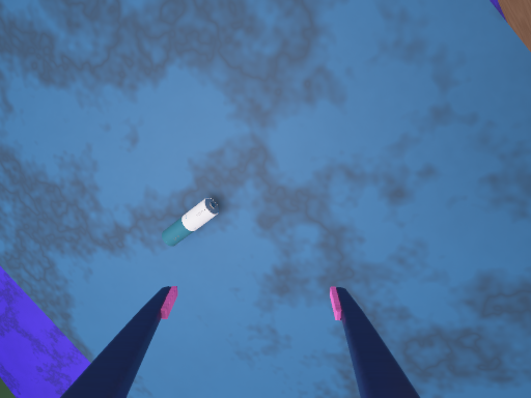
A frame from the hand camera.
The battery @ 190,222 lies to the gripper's left.
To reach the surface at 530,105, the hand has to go right.
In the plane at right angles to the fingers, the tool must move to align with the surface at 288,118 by 2 cm to the right and 5 cm up.
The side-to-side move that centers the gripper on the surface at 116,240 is 13 cm to the left.
